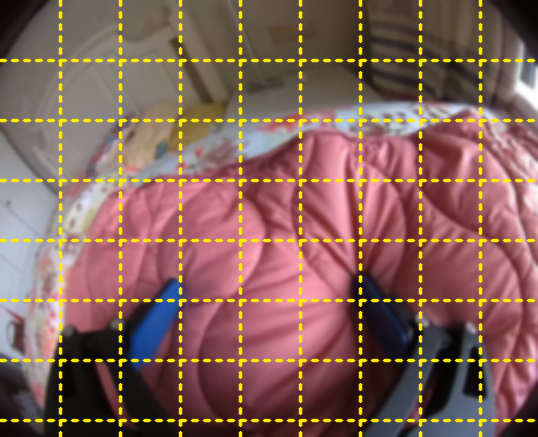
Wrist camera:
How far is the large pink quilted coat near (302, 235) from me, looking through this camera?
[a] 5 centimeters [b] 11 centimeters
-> b
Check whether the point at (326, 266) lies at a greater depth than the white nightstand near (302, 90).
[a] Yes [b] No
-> b
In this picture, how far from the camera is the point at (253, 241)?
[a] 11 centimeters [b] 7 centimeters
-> a
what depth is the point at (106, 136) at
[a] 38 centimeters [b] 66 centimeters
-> b
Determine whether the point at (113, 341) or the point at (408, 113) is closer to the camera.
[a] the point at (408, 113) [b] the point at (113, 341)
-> b
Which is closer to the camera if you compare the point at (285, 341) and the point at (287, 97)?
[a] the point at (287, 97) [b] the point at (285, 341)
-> b
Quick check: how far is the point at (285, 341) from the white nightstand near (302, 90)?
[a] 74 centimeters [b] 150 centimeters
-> a
